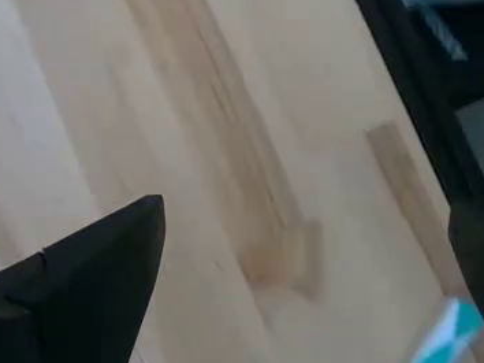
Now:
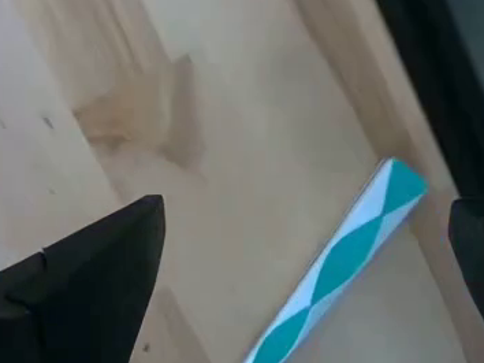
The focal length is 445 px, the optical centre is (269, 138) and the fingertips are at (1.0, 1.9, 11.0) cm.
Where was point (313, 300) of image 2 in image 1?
out of view
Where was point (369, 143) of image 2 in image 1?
[439, 283]
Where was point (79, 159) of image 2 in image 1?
[238, 293]
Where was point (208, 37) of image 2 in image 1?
[331, 209]
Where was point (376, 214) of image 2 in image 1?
[449, 338]
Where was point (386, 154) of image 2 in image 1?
[450, 293]
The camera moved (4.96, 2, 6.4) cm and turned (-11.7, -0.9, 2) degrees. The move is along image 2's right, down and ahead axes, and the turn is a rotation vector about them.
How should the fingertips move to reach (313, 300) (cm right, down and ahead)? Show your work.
Same point in image 1: out of view, so can't triangulate
Estimated depth ≈ 14.1 cm
Right of the camera = (x − centre x) × depth ÷ focal length = (313 − 269) × 14.1 ÷ 445 = 1.4 cm
Down from the camera = (y − centre y) × depth ÷ focal length = (300 − 138) × 14.1 ÷ 445 = 5.1 cm
From the fingertips = (right, down, depth) − fingertips = (1.4, 5.1, 14.1) − (1.0, 1.9, 11.0) = (0.4, 3.2, 3.1) cm
Between the fingers? no
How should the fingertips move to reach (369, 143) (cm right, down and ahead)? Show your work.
Same point in image 1: (439, 283)
Lens distortion: small
Corrected for the turn = (439, 283) rotated by (11.7, 0.9, -2) degrees = (443, 182)
Disparity in x = 443 − 369 = 74 px
Pixels from centre = 443 − 269 = 174 px
Depth = (focal length × move right − pixels from centre × move ahead) ÷ disparity = (445 × 4.96 − 174 × 6.4) ÷ 74 = (2207.2 − 1113.6) ÷ 74 = 1093.6 ÷ 74 = 14.8 cm
Right of the camera = (x − centre x) × depth ÷ focal length = (369 − 269) × 14.8 ÷ 445 = 3.3 cm
Down from the camera = (y − centre y) × depth ÷ focal length = (143 − 138) × 14.8 ÷ 445 = 0.2 cm
From the fingertips = (right, down, depth) − fingertips = (3.3, 0.2, 14.8) − (1.0, 1.9, 11.0) = (2.3, -1.7, 3.8) cm
Between the fingers? no
